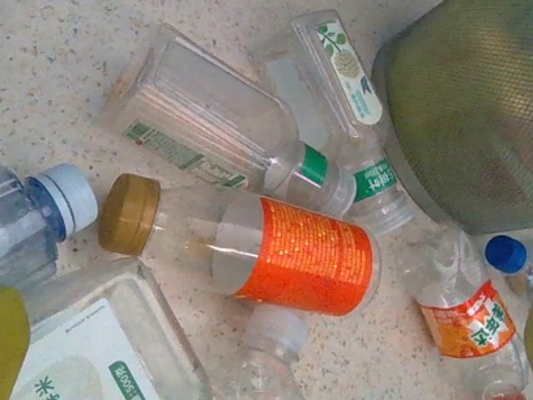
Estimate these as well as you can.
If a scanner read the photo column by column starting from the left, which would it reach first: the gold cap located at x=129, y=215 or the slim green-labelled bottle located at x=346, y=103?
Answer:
the gold cap
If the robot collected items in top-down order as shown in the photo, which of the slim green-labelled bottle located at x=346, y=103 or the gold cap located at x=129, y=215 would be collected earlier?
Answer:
the slim green-labelled bottle
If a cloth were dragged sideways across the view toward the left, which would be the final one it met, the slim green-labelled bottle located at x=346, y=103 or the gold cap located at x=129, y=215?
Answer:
the gold cap
